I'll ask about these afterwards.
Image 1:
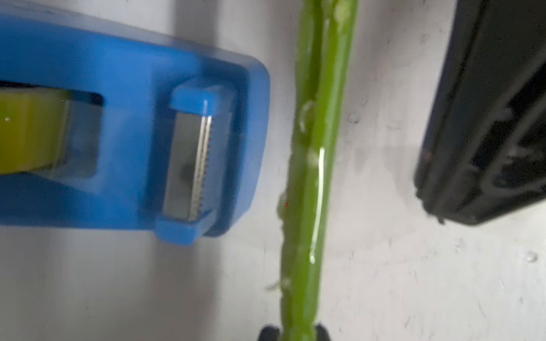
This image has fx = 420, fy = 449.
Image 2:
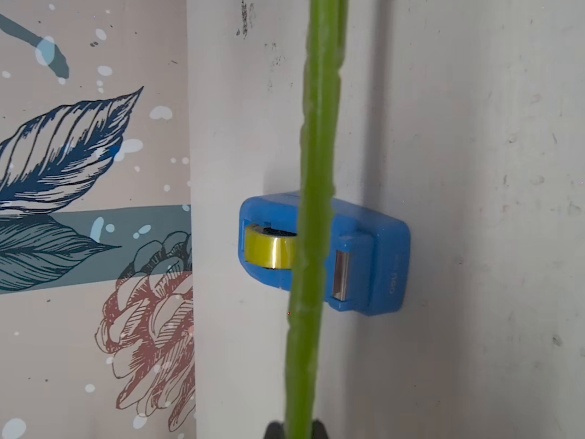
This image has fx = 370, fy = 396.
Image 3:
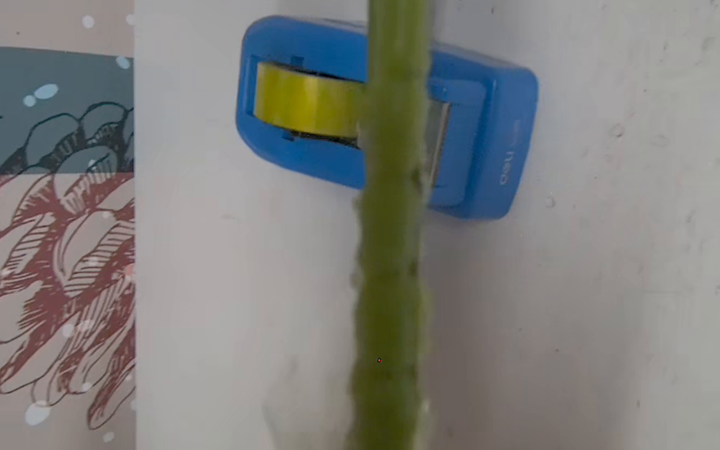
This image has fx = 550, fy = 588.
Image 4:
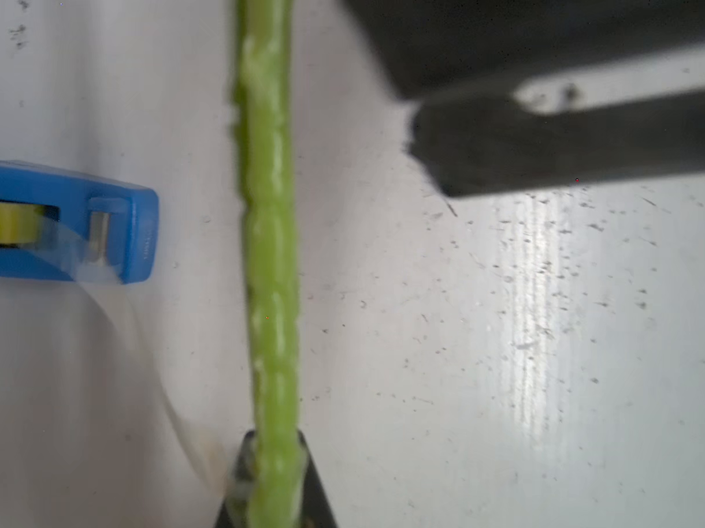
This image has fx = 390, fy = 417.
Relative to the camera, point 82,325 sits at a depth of 21.4 cm.
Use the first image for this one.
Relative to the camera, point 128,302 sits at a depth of 16.6 cm.
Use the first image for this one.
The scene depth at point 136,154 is 11.9 cm.
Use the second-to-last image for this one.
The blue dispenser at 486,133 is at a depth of 17.9 cm.
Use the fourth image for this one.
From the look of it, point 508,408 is 23.6 cm from the camera.
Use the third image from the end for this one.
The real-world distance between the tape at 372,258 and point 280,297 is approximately 13.8 cm.
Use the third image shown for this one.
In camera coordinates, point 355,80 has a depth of 20.2 cm.
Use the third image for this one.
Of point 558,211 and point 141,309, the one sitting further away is point 141,309.
